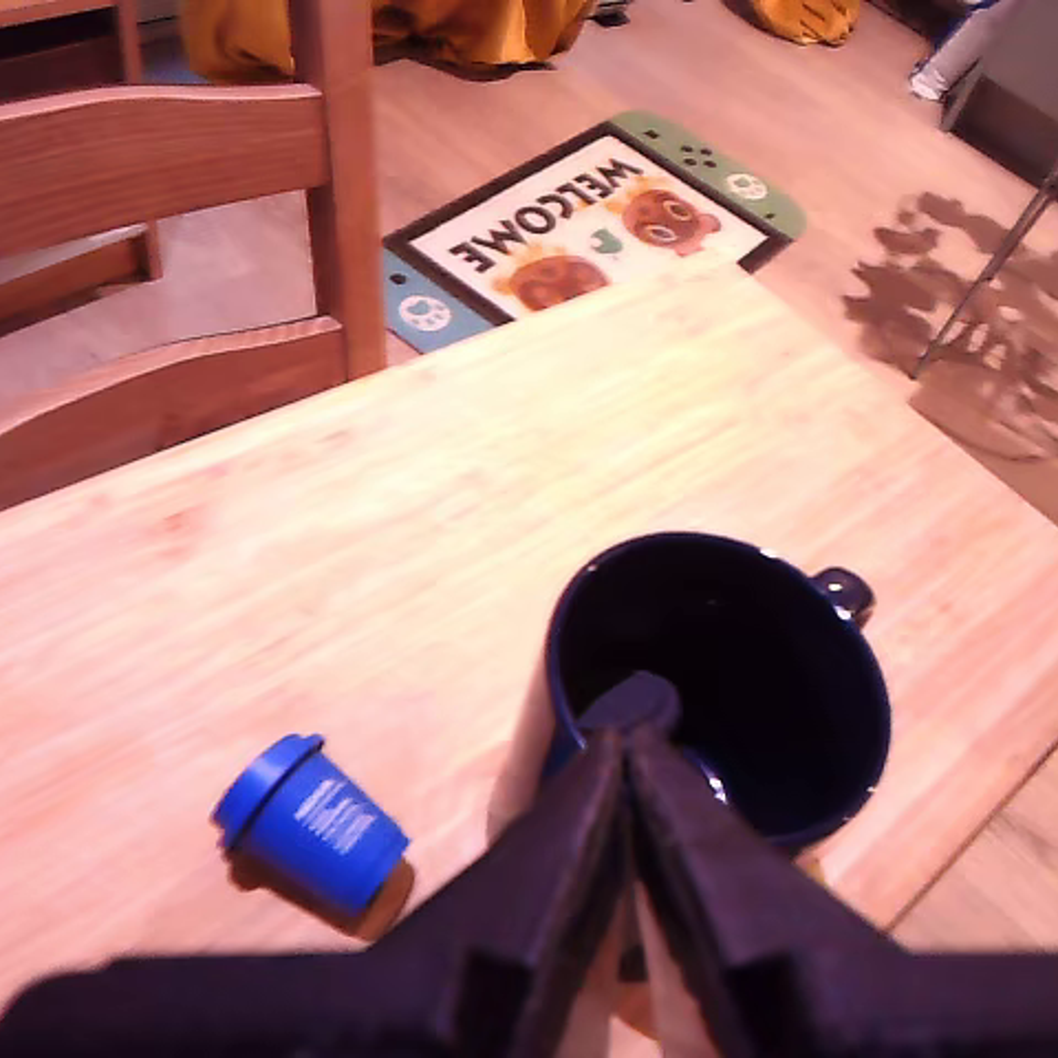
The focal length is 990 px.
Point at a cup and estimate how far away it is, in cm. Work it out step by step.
Location: (292, 814)
Opposite edges: (247, 768), (375, 895)
Apparent size = √((375 - 247)² + (895 - 768)²) = 180 px
Real size ≈ 4.5 cm
Depth = focal length × real size / apparent size = 990 × 4.5 / 180 = 24.8 cm
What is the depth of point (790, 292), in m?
1.751
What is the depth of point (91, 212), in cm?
44.5
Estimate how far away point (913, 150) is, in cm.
218.7
